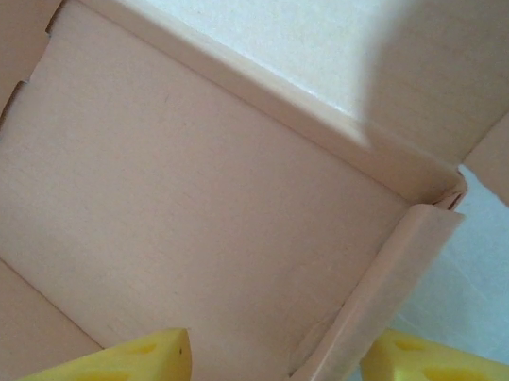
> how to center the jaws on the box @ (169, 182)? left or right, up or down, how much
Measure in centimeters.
left: 3.6 centimeters and up: 2.4 centimeters
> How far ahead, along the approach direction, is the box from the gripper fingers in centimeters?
~4.9 centimeters
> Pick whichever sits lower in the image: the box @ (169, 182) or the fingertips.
the fingertips
